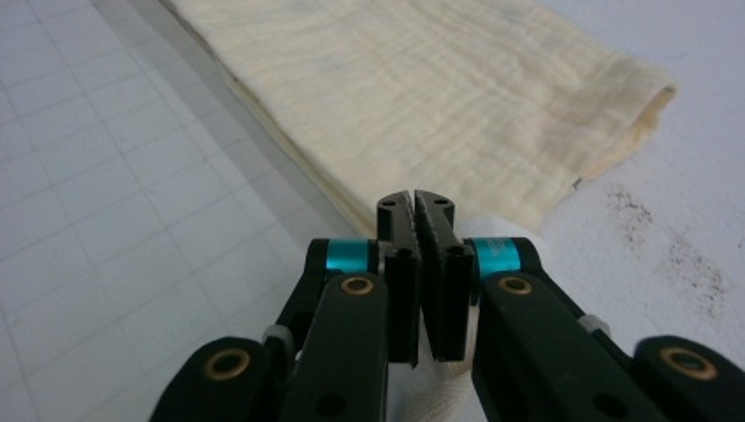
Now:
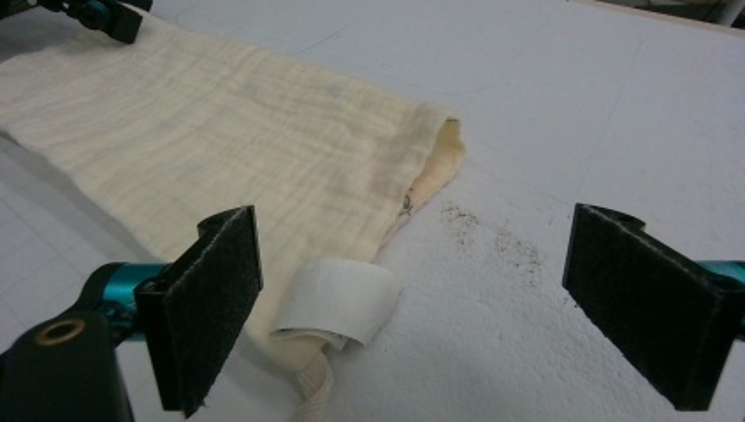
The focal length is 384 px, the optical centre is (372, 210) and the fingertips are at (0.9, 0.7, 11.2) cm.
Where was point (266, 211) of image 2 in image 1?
[415, 140]
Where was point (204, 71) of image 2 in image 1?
out of view
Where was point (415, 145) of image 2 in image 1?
[612, 109]
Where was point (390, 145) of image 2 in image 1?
[570, 100]
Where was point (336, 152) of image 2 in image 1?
[501, 91]
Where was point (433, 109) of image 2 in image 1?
[645, 69]
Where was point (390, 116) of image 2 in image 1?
[578, 65]
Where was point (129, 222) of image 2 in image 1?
[268, 100]
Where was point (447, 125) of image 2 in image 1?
[659, 94]
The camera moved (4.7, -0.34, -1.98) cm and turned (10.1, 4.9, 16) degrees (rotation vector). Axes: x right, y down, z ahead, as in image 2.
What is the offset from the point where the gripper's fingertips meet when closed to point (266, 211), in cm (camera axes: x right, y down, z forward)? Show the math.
Same point in image 1: (415, 140)
Lens distortion: small
With the camera's turn undone = (415, 140) rotated by (-10.1, -4.9, -16) degrees = (371, 203)
Disparity in x = 371 − 266 = 105 px
Pixels from centre = 371 − 372 = -1 px
Depth = (focal length × move right − pixels from centre × move ahead) ÷ disparity = (384 × 4.7 − (-1) × (-1.98)) ÷ 105 = (1804.8 − 1.98) ÷ 105 = 1802.82 ÷ 105 = 17.2 cm
Right of the camera = (x − centre x) × depth ÷ focal length = (266 − 372) × 17.2 ÷ 384 = -4.7 cm
Down from the camera = (y − centre y) × depth ÷ focal length = (211 − 210) × 17.2 ÷ 384 = 0.0 cm
From the fingertips = (right, down, depth) − fingertips = (-4.7, 0.0, 17.2) − (0.9, 0.7, 11.2) = (-5.6, -0.7, 6.0) cm
If I closed now, would that point be between the fingertips? no
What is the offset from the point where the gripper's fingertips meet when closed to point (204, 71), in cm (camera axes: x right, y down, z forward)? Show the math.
Same point in image 1: out of view, so can't triangulate
Depth by eye ≈ 24.0 cm
Right of the camera ≈ -10.6 cm
Down from the camera ≈ -8.8 cm
From the fingertips = (right, down, depth) − fingertips = (-10.6, -8.8, 24.0) − (0.9, 0.7, 11.2) = (-11.5, -9.5, 12.8) cm
If I closed now, would that point be between the fingertips? no
